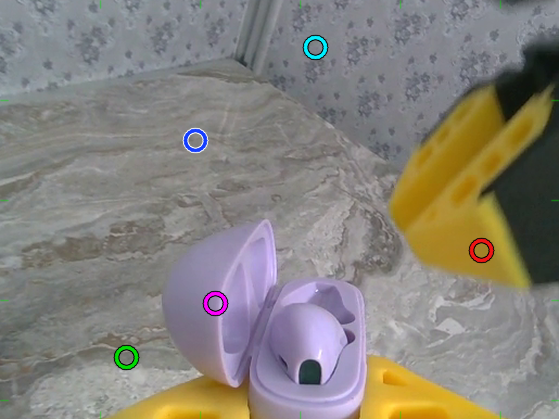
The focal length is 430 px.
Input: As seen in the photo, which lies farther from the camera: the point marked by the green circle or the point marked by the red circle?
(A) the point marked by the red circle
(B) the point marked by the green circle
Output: (B)
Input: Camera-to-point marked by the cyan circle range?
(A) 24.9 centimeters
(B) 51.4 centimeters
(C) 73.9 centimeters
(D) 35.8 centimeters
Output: (C)
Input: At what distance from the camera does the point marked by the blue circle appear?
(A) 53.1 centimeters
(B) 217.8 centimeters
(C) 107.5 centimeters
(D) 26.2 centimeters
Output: (A)
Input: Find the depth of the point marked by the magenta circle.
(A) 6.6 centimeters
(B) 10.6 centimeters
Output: (A)
